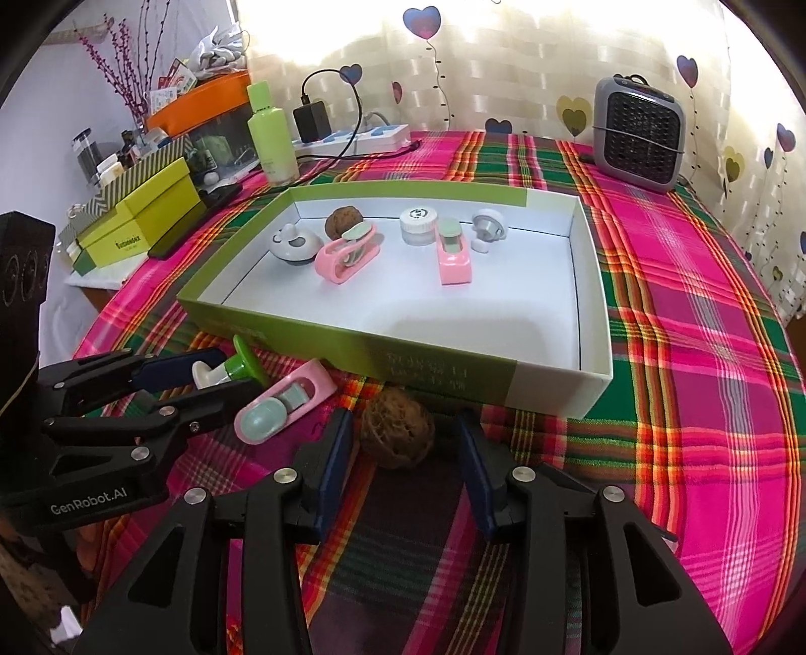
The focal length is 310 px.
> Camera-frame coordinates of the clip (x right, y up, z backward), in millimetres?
-50, -29, -124
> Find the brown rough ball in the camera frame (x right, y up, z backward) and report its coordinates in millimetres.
-1, -33, -104
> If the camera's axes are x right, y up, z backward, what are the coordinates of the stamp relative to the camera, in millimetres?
-76, -14, -130
